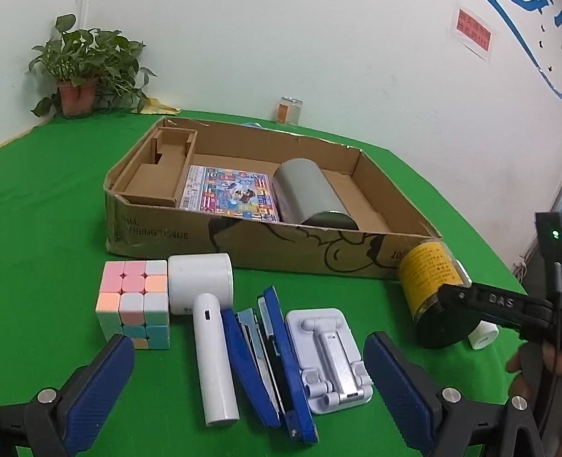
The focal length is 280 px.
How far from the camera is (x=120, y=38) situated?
0.685 meters

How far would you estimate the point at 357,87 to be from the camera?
3.381 feet

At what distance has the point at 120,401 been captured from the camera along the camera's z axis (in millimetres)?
162

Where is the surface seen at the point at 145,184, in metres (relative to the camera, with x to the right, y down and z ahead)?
(-0.172, -0.059, 0.334)

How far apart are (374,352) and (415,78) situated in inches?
51.07

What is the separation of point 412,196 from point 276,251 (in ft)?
1.858

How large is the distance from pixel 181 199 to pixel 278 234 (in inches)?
5.39

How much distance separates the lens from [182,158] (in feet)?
1.511

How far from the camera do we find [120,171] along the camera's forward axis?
0.312 m

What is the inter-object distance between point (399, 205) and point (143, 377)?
0.451m

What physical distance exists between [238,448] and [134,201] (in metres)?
0.259

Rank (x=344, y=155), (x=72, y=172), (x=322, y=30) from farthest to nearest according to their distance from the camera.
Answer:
(x=322, y=30) → (x=344, y=155) → (x=72, y=172)

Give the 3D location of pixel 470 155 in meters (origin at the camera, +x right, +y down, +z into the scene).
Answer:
(1.043, -0.416, 1.261)

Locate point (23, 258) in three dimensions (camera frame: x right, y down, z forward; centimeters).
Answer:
(-31.0, 2.9, 23.7)

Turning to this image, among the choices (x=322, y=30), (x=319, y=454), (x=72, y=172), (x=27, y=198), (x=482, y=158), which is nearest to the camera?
(x=319, y=454)

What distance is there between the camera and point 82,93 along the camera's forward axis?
27.91 inches

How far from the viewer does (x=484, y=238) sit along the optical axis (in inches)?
63.40

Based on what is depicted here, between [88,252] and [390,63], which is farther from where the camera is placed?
[390,63]

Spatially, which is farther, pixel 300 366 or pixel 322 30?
pixel 322 30

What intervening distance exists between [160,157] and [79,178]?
0.159 m

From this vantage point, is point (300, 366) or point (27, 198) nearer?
point (300, 366)

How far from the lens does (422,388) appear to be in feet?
0.221

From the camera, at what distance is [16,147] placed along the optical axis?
49.1 centimetres
